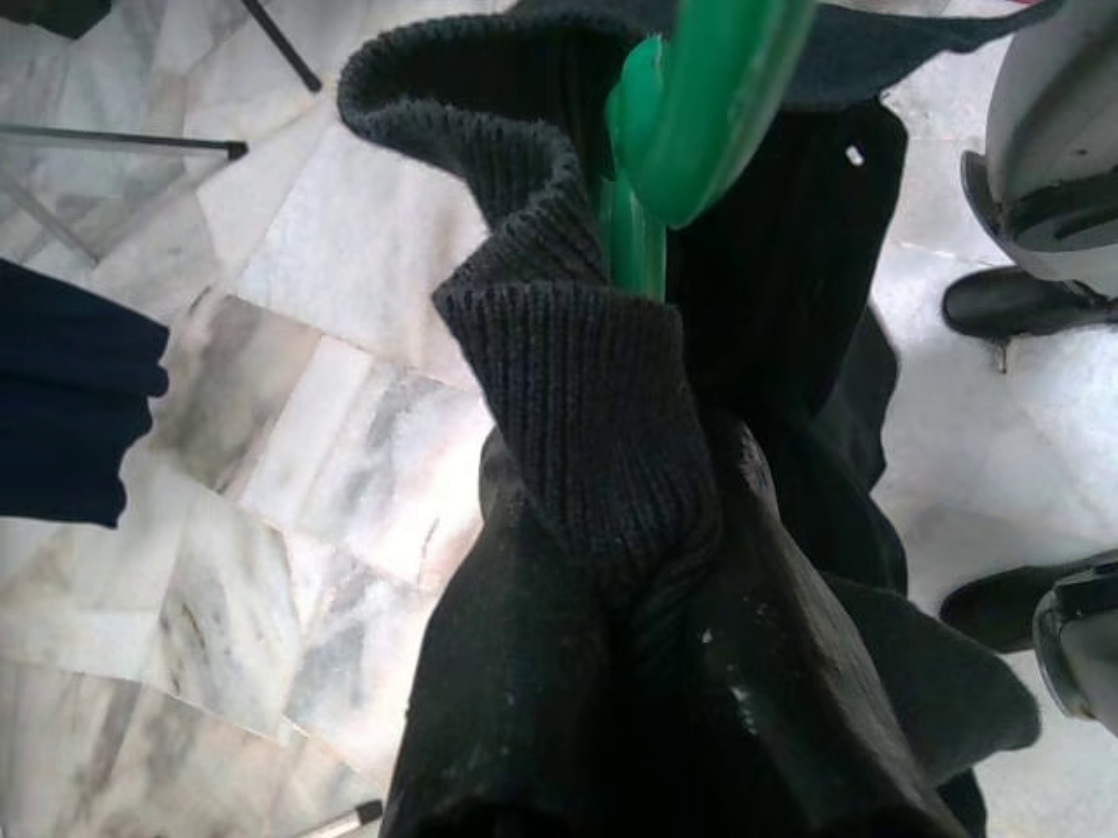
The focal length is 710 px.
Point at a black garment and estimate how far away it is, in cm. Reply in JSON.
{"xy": [79, 357], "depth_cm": 87.7}
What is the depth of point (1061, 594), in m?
0.364
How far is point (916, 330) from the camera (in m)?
0.683
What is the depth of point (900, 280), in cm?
69.5
